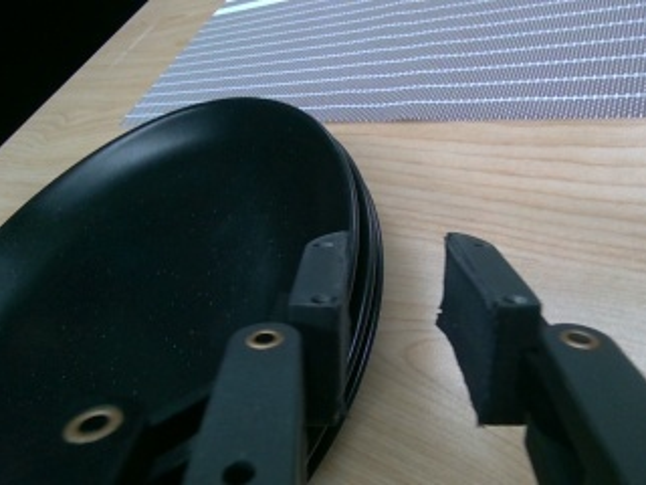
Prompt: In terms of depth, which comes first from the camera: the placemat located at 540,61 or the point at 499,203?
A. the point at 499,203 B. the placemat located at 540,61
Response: A.

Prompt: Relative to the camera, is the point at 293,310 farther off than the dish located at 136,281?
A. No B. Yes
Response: A.

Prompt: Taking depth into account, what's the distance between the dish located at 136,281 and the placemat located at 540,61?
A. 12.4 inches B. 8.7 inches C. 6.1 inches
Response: B.

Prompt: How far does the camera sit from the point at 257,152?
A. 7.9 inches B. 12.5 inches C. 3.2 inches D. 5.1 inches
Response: A.

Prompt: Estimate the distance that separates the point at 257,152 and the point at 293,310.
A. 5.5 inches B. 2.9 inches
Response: A.

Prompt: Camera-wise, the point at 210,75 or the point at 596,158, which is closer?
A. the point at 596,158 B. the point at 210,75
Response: A.

